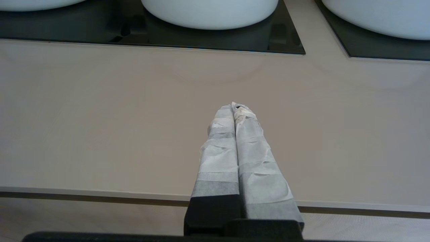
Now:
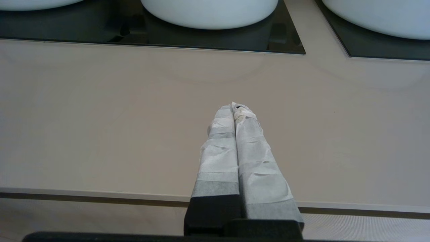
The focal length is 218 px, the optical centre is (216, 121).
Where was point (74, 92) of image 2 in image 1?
[75, 92]
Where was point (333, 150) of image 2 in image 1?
[333, 150]
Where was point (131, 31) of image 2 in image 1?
[131, 32]
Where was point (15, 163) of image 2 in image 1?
[17, 163]
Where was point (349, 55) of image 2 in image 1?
[349, 55]
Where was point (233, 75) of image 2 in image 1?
[234, 75]
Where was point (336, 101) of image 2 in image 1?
[336, 101]
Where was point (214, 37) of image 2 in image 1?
[215, 37]
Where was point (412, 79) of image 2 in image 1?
[411, 79]
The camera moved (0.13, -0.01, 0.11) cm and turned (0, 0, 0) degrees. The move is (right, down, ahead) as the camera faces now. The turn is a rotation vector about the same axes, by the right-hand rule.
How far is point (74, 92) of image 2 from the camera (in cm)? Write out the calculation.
In image 1: (75, 92)
Lens distortion: small
Corrected for the turn = (75, 92) rotated by (0, 0, 0) degrees = (75, 92)
Disparity in x = 75 − 74 = 1 px, too small to triangulate
Estimated depth ≈ 29.9 cm
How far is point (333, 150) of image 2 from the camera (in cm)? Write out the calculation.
In image 1: (333, 150)
Lens distortion: small
Corrected for the turn = (333, 150) rotated by (0, 0, 0) degrees = (333, 150)
Disparity in x = 333 − 333 = 0 px, too small to triangulate
Estimated depth ≈ 25.2 cm
